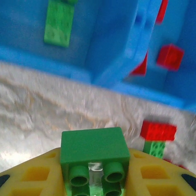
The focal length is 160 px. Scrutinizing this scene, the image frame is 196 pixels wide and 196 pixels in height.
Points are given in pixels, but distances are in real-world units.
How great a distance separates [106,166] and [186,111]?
312 millimetres

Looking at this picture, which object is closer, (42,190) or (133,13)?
(42,190)

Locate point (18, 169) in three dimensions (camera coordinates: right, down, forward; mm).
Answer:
(-34, 31, 67)

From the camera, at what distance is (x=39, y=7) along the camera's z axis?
0.204 m

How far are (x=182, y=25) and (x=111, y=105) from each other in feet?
0.621

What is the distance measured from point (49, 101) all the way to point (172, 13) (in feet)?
0.827

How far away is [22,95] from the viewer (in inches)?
8.58

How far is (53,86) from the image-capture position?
0.757 feet

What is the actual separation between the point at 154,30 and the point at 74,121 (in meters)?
0.198

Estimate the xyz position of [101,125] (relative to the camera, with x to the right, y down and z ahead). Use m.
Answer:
(0.006, 0.046, 0.269)

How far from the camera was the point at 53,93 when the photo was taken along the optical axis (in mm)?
232

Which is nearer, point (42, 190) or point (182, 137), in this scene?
point (42, 190)

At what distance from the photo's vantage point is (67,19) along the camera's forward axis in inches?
7.86

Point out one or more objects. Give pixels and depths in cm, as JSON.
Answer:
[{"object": "green brick", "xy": [94, 152], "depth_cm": 7.5}]

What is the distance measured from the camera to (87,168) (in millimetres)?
74

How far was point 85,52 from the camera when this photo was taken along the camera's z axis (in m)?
0.236

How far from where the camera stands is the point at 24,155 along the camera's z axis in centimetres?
23.3

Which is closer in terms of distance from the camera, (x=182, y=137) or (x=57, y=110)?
(x=57, y=110)
